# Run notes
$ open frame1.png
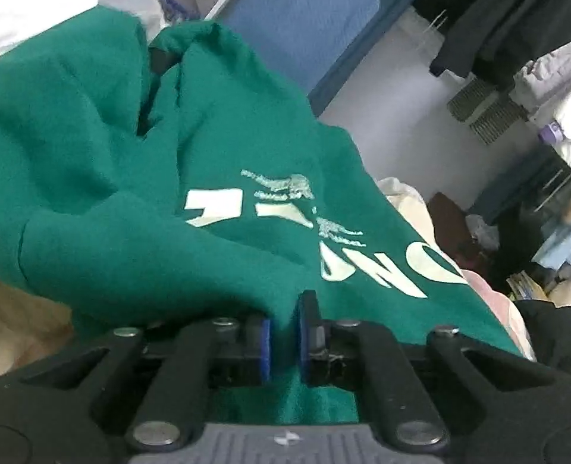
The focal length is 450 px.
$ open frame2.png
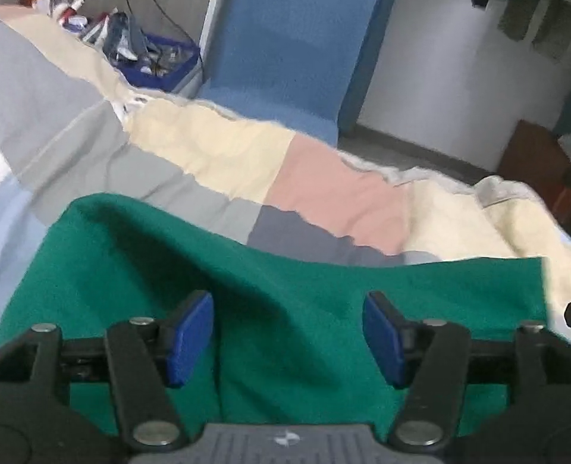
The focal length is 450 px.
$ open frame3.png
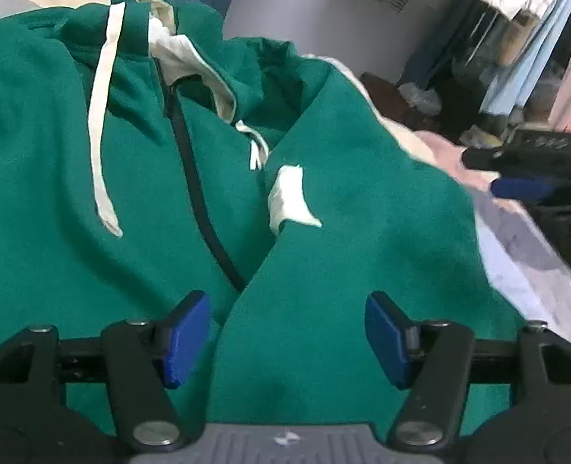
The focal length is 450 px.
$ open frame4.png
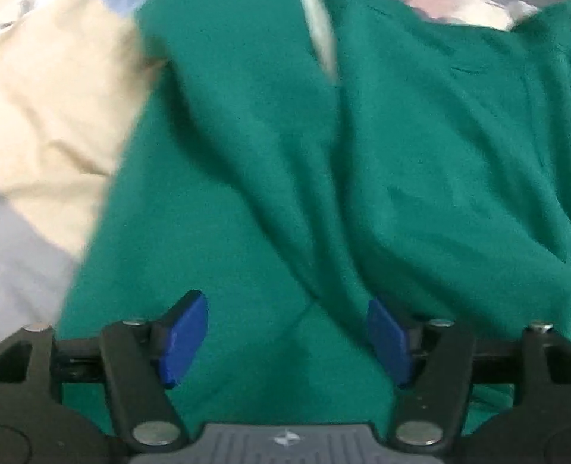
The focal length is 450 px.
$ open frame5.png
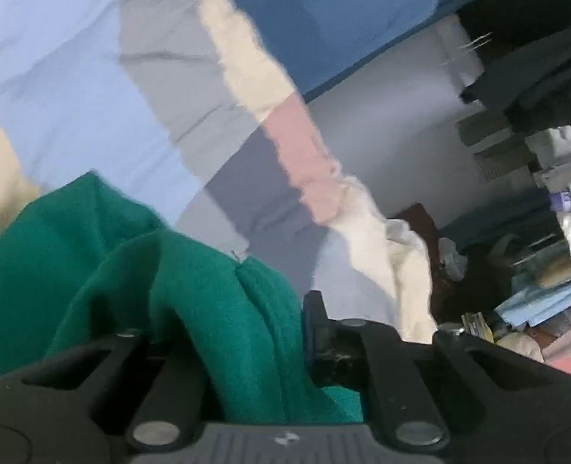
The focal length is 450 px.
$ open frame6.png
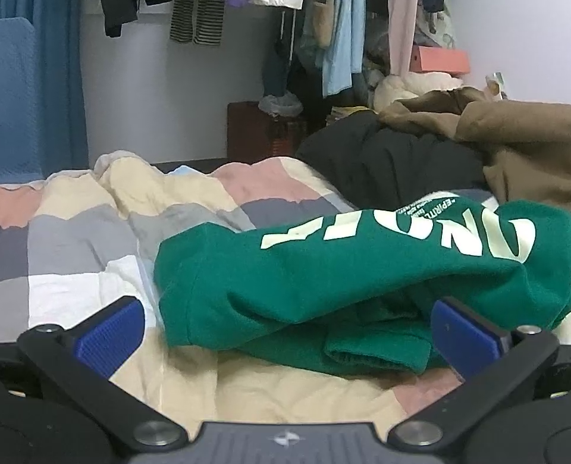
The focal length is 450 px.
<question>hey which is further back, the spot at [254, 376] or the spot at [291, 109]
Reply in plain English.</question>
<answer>My answer is the spot at [291, 109].</answer>
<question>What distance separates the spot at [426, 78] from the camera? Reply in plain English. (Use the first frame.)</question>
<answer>Maybe 238 cm.</answer>
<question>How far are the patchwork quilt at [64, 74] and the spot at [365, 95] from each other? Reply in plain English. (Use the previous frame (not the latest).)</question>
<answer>Best guess: 218 cm.</answer>
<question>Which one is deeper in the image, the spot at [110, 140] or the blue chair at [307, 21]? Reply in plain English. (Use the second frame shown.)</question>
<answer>The blue chair at [307, 21] is more distant.</answer>
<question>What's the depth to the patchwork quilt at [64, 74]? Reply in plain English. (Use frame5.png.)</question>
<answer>It's 32 cm away.</answer>
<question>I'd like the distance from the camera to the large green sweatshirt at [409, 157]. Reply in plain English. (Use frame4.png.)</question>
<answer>Roughly 25 cm from the viewpoint.</answer>
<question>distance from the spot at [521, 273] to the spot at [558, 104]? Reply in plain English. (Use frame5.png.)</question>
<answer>About 97 cm apart.</answer>
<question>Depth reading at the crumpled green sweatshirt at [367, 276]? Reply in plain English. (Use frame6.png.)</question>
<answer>Its depth is about 46 cm.</answer>
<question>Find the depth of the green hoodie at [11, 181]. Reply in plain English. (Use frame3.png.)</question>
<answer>23 cm.</answer>
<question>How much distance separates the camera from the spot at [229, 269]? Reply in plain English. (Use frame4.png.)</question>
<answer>Close to 22 cm.</answer>
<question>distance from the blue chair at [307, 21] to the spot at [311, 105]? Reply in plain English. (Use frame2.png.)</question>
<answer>They're about 25 cm apart.</answer>
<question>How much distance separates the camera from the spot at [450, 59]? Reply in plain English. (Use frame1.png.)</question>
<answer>That's 144 cm.</answer>
